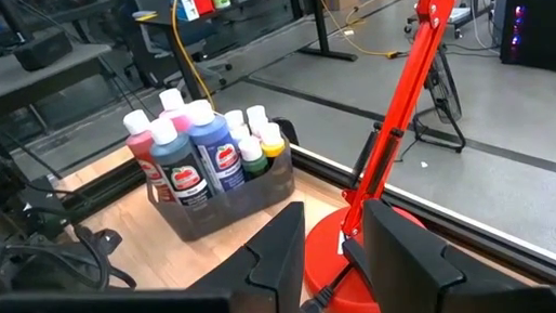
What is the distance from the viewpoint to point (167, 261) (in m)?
0.471

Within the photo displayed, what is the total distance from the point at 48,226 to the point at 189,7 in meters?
1.815

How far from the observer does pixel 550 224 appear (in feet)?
4.215

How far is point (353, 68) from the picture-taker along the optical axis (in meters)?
2.909

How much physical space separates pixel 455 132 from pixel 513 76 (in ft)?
2.695

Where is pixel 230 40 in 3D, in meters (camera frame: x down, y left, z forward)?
(-1.260, 0.502, 3.848)

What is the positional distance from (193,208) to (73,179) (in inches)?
14.56

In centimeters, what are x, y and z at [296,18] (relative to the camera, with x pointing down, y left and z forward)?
(-173.1, -24.6, 438.7)

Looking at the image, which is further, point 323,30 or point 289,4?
point 289,4

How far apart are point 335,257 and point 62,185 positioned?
1.847ft

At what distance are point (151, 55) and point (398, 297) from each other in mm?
3512

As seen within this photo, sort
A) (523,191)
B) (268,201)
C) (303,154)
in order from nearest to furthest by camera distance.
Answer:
1. (268,201)
2. (303,154)
3. (523,191)

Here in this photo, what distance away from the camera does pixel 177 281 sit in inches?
17.27

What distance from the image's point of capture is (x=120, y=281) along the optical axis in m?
0.464

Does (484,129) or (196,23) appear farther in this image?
(196,23)

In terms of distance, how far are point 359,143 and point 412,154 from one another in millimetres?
315

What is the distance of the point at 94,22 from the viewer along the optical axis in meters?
3.332

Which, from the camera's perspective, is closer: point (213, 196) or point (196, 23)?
point (213, 196)

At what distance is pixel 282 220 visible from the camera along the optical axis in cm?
8.9

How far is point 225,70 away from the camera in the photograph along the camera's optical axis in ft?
11.567

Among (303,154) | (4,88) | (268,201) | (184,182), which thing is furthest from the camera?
(4,88)

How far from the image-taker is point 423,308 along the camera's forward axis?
0.209 feet

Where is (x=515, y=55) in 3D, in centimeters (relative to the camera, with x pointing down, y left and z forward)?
(-70.2, -165.5, 229.9)
